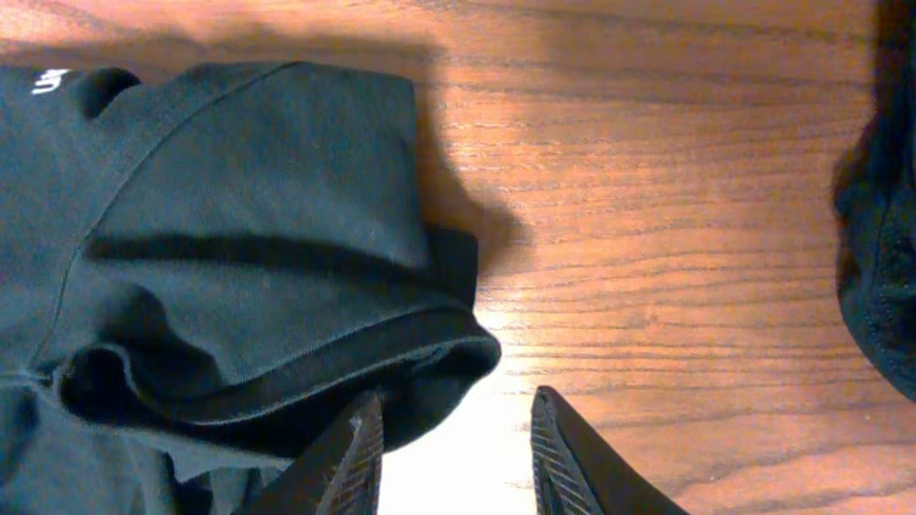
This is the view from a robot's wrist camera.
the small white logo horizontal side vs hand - left
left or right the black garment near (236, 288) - left
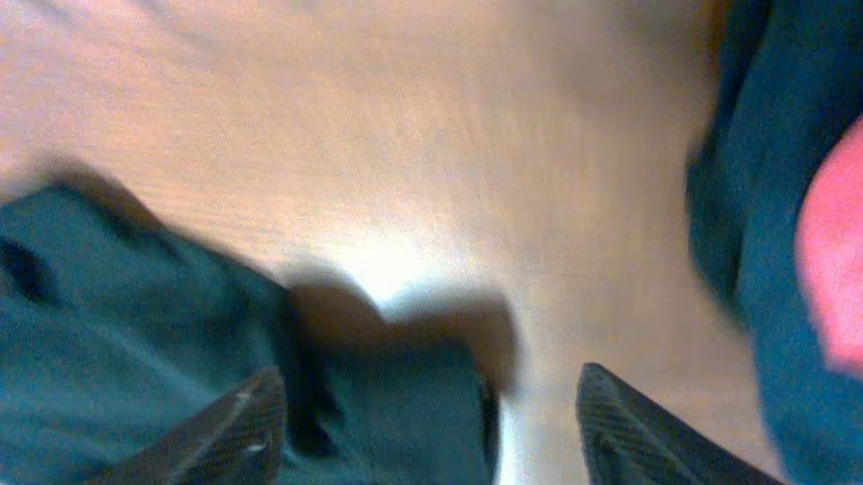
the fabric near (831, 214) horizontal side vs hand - right
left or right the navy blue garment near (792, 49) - right
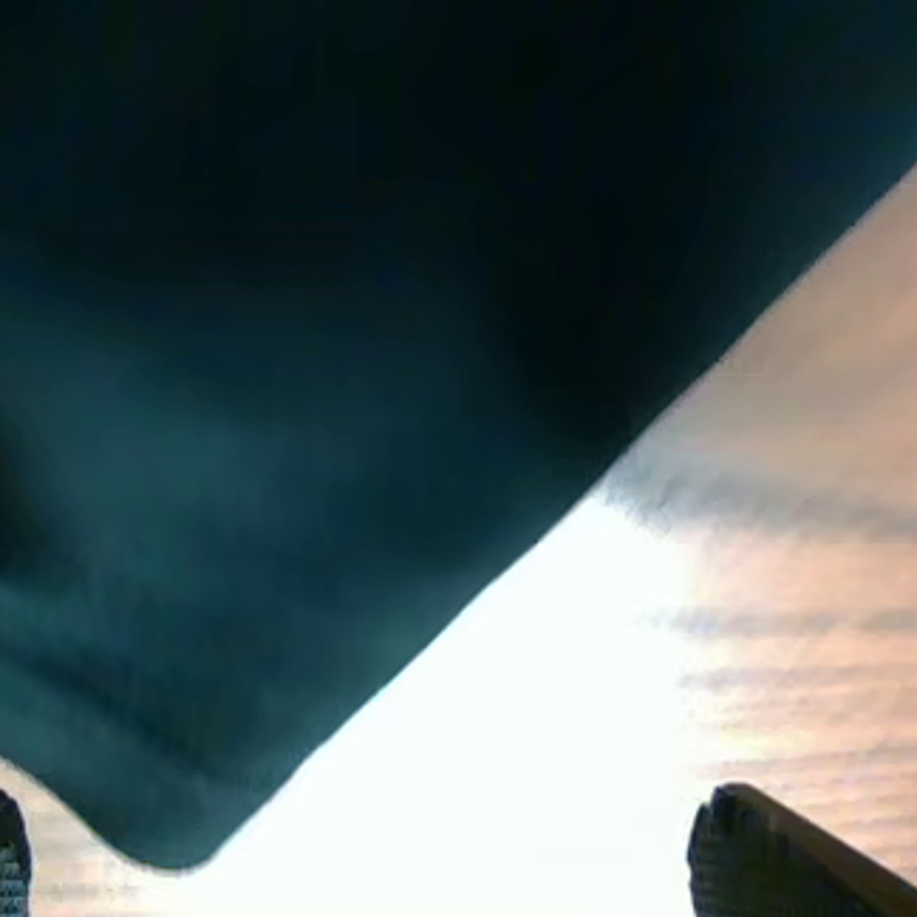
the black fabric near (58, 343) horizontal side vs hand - left
